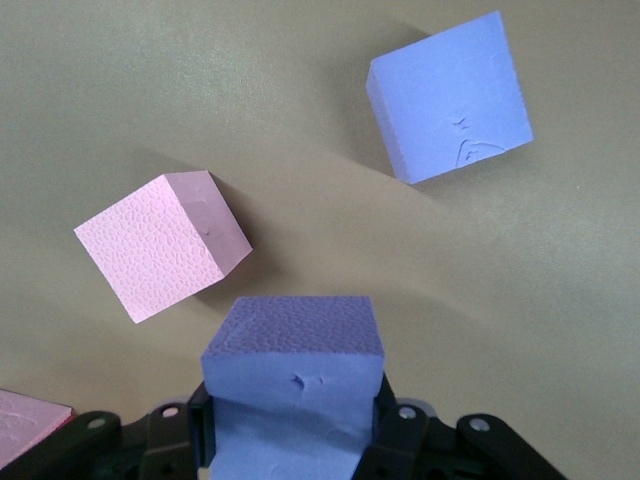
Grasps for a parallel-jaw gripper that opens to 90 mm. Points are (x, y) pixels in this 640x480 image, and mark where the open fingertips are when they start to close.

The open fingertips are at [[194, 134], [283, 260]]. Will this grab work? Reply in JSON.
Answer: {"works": false, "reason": "slips"}

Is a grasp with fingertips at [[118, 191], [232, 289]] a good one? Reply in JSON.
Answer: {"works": true}

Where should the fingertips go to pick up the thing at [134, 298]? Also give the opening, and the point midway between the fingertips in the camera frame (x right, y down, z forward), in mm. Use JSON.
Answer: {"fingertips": [[120, 193], [225, 288]], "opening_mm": 83, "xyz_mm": [-89, -2, 231]}

